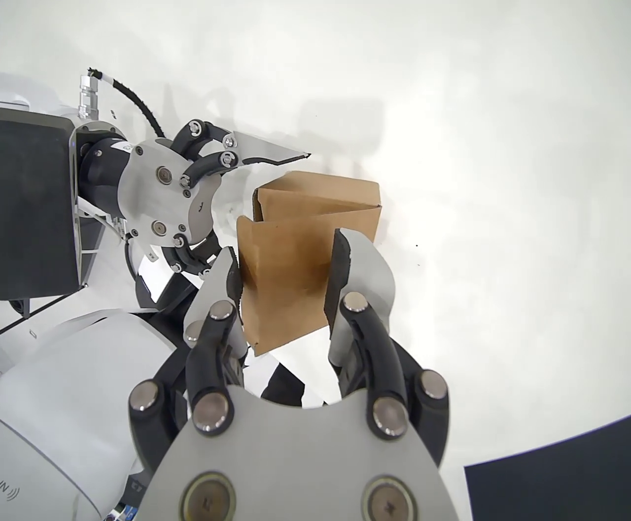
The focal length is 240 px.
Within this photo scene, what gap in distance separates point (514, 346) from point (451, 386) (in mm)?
90

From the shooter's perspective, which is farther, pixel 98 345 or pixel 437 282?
pixel 98 345

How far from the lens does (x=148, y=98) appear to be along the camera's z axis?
23.1 cm

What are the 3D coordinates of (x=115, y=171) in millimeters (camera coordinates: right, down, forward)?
(-124, -52, 148)

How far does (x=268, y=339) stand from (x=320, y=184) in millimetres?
111

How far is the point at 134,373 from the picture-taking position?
0.32 m

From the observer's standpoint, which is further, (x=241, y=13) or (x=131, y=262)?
(x=131, y=262)

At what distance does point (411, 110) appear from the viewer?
0.18 m

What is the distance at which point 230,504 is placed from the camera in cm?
4.3

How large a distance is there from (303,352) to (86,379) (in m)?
0.27

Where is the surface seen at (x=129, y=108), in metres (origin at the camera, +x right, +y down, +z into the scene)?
(-0.190, -0.155, 0.241)

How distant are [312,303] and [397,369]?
0.08m

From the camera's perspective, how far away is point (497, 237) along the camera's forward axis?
0.20 meters

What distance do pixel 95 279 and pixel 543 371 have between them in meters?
2.05

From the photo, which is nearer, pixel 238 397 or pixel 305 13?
pixel 238 397

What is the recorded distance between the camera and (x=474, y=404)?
28.1 cm

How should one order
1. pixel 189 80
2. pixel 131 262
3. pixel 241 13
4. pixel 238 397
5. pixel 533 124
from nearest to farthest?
pixel 238 397 < pixel 533 124 < pixel 241 13 < pixel 189 80 < pixel 131 262

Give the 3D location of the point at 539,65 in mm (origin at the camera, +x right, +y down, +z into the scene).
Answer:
(166, -132, 143)

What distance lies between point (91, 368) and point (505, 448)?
57.0 centimetres

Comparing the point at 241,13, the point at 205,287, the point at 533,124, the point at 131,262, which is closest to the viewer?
the point at 205,287

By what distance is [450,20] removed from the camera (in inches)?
5.84

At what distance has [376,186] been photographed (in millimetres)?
197

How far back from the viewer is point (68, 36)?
0.22 m
